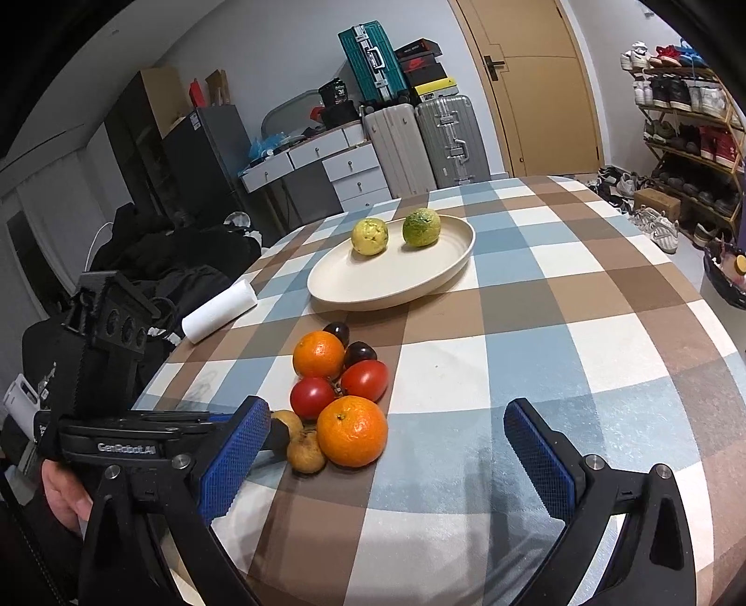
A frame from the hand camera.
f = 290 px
Prompt: i need the depth for the white paper roll seen at [219, 311]
Answer in a sentence.
Response: The white paper roll seen at [219, 311] appears at a camera distance of 0.360 meters.

Prompt: Tell me which of the cream plate seen at [373, 285] and the orange seen at [353, 431] is more distant from the lens. Answer in a sentence.
Response: Looking at the cream plate seen at [373, 285] and the orange seen at [353, 431], the one further back is the cream plate.

Prompt: Tell me if the yellow fruit seen at [369, 237] is wider than 0.03 meters. (yes/no)
Response: Yes

Prompt: What depth would a depth sensor at the camera report for the green fruit seen at [421, 227]? Answer in a sentence.
Response: The camera is separated from the green fruit seen at [421, 227] by 0.321 meters.

